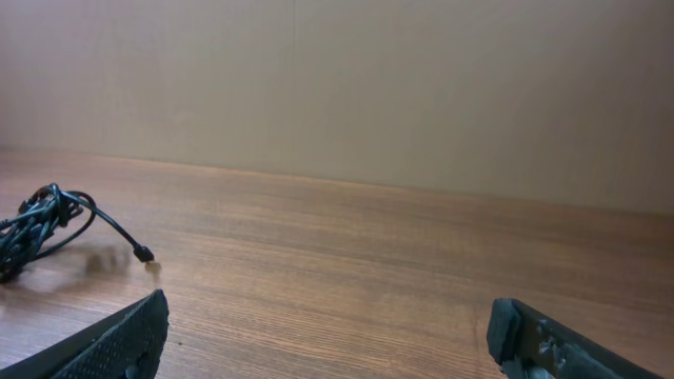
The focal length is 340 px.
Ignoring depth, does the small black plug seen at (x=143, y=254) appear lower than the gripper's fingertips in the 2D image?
no
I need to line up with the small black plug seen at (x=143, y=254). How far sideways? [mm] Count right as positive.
-228
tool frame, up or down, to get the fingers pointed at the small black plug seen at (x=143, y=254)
down
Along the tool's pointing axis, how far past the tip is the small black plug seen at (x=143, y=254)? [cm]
26.2
